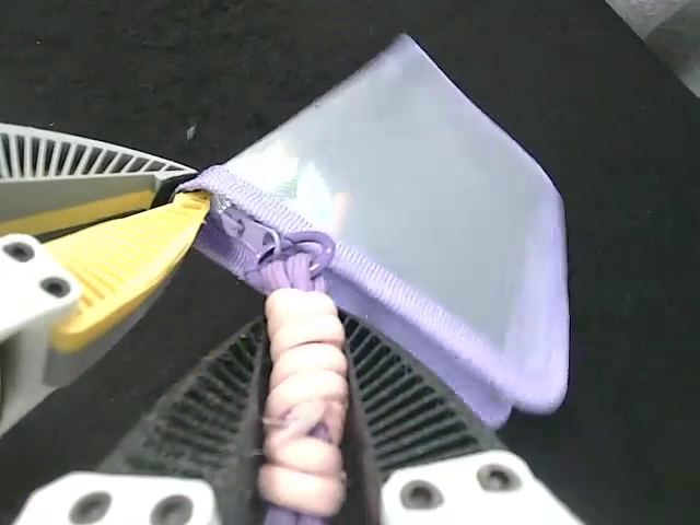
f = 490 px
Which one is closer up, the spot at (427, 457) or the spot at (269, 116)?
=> The spot at (427, 457).
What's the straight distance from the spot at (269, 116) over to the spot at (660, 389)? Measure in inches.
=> 10.6 inches.
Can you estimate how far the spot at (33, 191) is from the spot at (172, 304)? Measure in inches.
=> 3.3 inches.
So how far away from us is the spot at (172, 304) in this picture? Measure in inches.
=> 9.3 inches.
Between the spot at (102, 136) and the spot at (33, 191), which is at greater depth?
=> The spot at (102, 136).
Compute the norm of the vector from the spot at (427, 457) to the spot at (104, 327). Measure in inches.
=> 3.3 inches.
